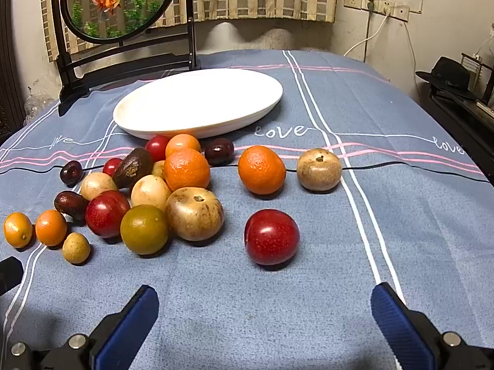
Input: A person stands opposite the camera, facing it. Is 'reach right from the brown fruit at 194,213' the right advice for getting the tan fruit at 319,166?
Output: No.
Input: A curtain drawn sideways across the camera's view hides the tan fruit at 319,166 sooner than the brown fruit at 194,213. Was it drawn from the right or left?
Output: Right.
